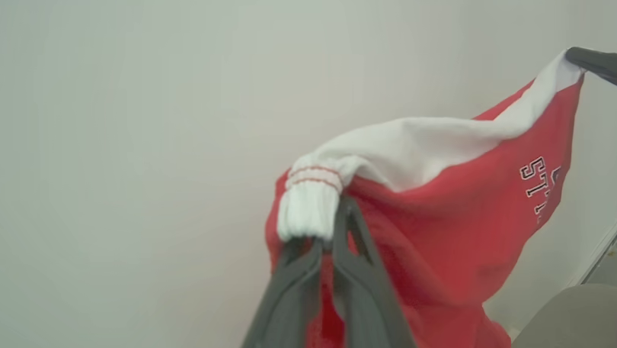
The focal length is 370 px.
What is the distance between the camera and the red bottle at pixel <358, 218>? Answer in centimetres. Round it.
I don't see a red bottle.
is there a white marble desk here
no
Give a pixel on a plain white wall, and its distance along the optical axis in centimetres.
<62, 136>, 25 cm
